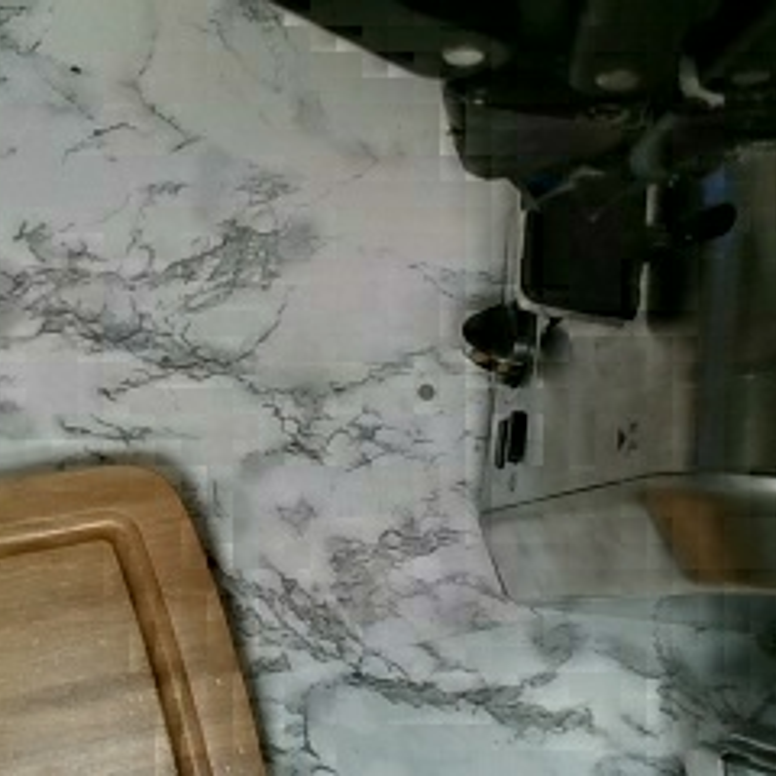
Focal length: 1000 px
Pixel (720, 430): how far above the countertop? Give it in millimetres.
169 millimetres.
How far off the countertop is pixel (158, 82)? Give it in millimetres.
0 millimetres.
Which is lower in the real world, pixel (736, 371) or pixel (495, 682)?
Pixel (495, 682).
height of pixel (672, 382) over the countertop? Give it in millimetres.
159 millimetres.
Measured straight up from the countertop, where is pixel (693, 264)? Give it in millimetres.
165 millimetres.
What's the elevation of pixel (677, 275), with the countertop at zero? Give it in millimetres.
161 millimetres.
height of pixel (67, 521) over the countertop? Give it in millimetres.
19 millimetres.
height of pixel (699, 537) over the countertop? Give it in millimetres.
159 millimetres.
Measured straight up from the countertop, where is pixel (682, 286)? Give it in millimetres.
162 millimetres.
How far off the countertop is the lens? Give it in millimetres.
349 millimetres.
